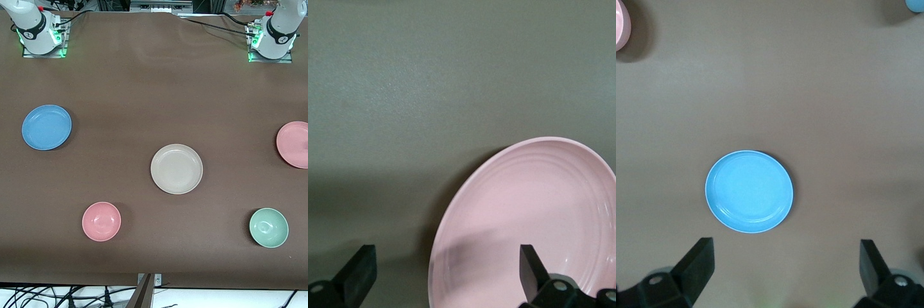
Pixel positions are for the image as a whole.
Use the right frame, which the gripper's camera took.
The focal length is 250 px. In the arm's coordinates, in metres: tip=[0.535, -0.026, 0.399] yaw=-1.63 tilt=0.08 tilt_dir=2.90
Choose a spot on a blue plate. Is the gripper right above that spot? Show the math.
Blue plate: at (748, 191)
Where the gripper would land: (801, 146)
Gap right in the image ≈ -0.125 m
Gap up in the image ≈ -0.103 m
Image right, in the arm's axes = (cos(yaw), sin(yaw)) = (cos(-1.63), sin(-1.63)) = (-0.059, -0.998)
Image up, in the arm's axes = (-sin(yaw), cos(yaw)) = (0.998, -0.059)
Move = gap right × image right + gap up × image up = -0.125 × (-0.059, -0.998) + (-0.103) × (0.998, -0.059) = (-0.095, 0.131) m
Target = tip + move = (0.535, -0.026) + (-0.095, 0.131) = (0.440, 0.105) m
Distance to move = √((-0.095)² + 0.131²) = 0.162 m
Lined up (within 0.02 m)? 0.162 ≥ 0.02, so no
